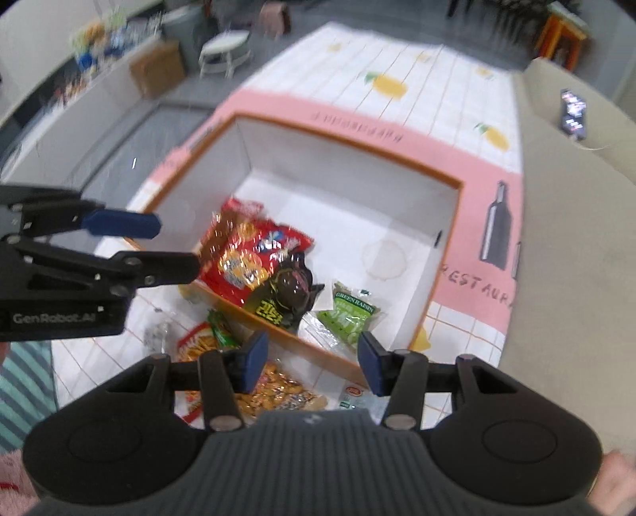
> What's the z-distance of the spot at pixel (558, 233) from the camera?
A: 36 centimetres B: 61 centimetres
A
> In this picture, how far from the camera is the spot at pixel (426, 230)?
A: 23 centimetres B: 15 centimetres C: 34 centimetres
C
> Is the spot at pixel (353, 208) or the spot at pixel (461, 320) the nearer one?
A: the spot at pixel (353, 208) B: the spot at pixel (461, 320)
B
